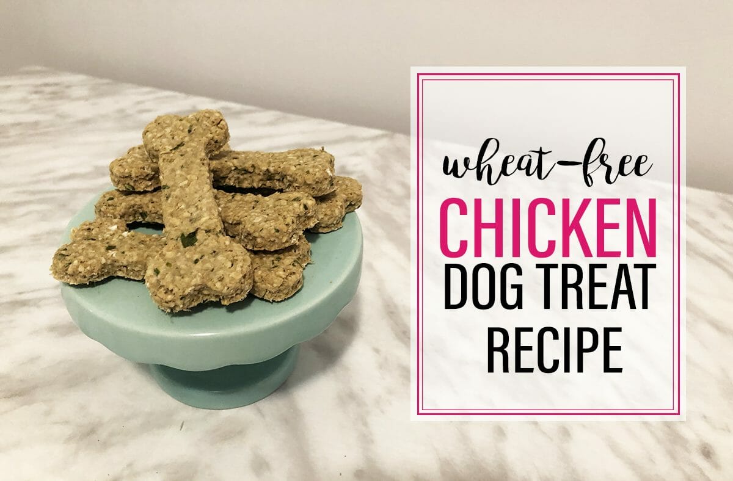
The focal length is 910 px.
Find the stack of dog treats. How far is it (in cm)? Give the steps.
Location: (206, 217)
Opposite edges: (57, 250), (360, 193)
Span in the image = √((360 - 57)² + (250 - 193)²) = 308 px
True span ≈ 14.9 cm
Depth = focal length · true span / span in the image = 910 · 14.9 / 308 = 44.0 cm
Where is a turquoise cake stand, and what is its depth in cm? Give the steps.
Location: (219, 331)
Opposite edges: (85, 334), (349, 301)
Span in the image = √((349 - 85)² + (334 - 301)²) = 266 px
True span ≈ 12.6 cm
Depth = focal length · true span / span in the image = 910 · 12.6 / 266 = 43.1 cm
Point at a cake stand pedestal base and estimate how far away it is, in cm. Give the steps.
Location: (226, 382)
Opposite edges: (164, 389), (291, 372)
Span in the image = √((291 - 164)² + (389 - 372)²) = 128 px
True span ≈ 7.0 cm
Depth = focal length · true span / span in the image = 910 · 7.0 / 128 = 49.8 cm
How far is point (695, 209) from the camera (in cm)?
67.9
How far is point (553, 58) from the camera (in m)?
0.678
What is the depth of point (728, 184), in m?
0.698
